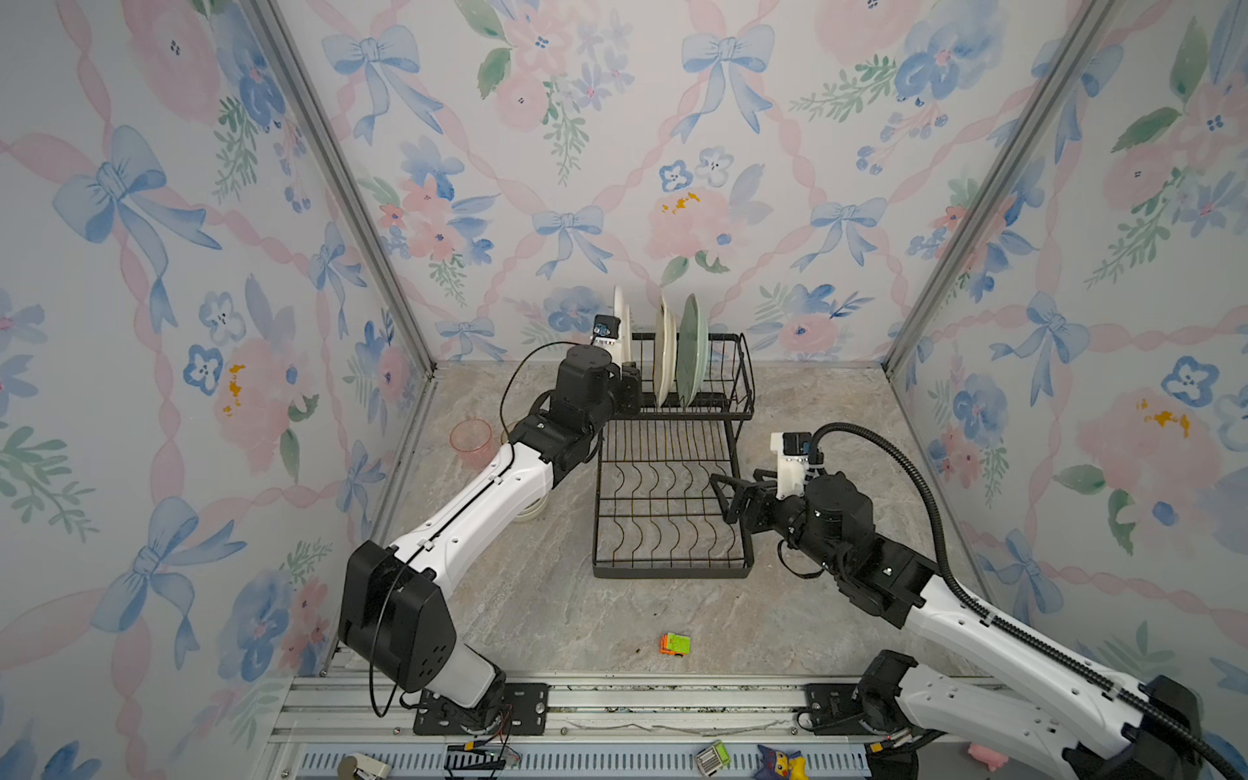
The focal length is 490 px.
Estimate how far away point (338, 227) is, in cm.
90.5
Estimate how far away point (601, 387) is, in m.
0.60
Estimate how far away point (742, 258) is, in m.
1.05
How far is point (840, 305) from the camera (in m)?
1.14
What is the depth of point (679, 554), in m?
0.92
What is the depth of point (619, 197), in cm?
94.5
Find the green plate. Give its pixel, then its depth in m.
(692, 377), 0.764 m
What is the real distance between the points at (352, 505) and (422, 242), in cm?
54.7
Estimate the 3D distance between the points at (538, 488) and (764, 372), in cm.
82.6
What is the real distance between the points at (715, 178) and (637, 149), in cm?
15.7
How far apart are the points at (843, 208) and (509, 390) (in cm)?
76.9
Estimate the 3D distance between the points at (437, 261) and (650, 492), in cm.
66.8
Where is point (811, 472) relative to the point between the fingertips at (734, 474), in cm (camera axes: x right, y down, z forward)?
7.6, -1.7, -11.4
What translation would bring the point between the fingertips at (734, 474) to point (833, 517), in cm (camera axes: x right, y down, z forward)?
6.8, 2.3, -20.5
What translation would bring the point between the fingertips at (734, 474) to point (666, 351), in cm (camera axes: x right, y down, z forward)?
-10.6, -19.0, -0.2
